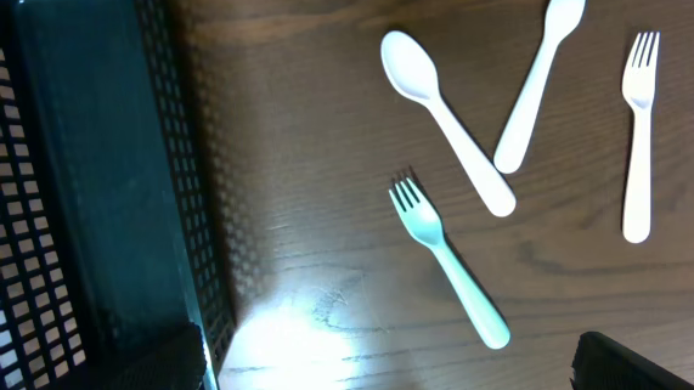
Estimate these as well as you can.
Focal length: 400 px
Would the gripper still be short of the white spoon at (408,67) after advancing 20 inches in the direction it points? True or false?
False
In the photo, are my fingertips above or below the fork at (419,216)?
Below
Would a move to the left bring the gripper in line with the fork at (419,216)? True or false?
False
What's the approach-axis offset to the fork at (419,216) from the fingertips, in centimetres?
20.1
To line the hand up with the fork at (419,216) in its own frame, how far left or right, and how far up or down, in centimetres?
right by 2.5 and down by 5.6
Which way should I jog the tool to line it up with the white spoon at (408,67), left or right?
right
